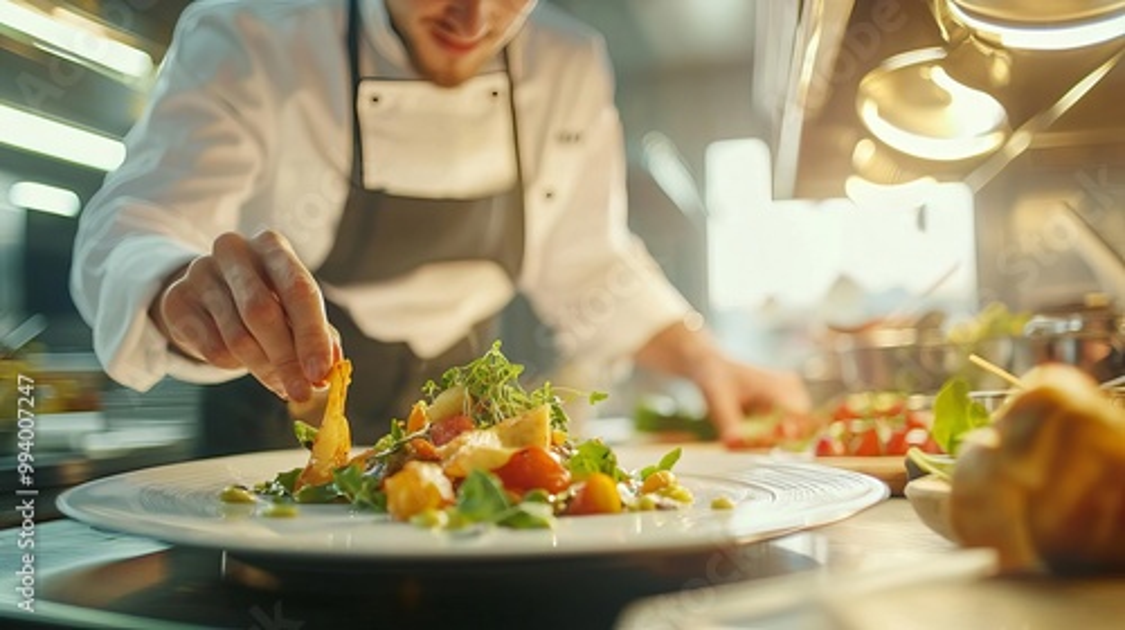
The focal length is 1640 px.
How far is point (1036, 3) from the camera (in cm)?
74.4
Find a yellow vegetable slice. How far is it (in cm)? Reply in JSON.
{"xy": [329, 433], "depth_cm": 68.7}
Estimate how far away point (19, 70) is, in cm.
77.0
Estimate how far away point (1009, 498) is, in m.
0.496
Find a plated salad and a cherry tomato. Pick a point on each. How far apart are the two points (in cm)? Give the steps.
Plated salad: pixel (466, 460), depth ≈ 61.6 cm
Cherry tomato: pixel (534, 471), depth ≈ 61.7 cm
Difference across the image ≈ 2.6 cm
Depth difference = 61.7 − 61.6 = 0.1 cm
Total distance = √(difference across the image² + depth difference²) = √(2.6² + 0.1²) = 2.6 cm
